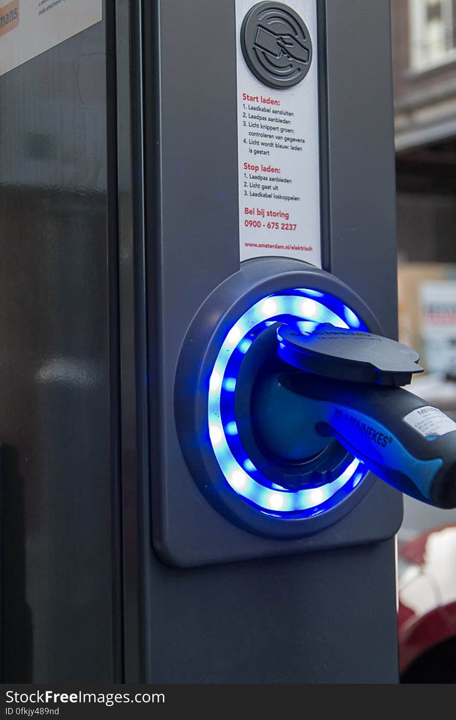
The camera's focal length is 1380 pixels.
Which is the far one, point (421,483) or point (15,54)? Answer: Point (15,54) lies farther out.
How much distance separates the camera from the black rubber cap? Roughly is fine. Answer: I'd estimate 0.71 m.
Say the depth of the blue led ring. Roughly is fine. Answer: Approximately 0.74 m.
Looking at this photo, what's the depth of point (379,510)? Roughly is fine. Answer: 0.81 m.
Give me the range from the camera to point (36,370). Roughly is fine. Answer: 0.83 m from the camera.
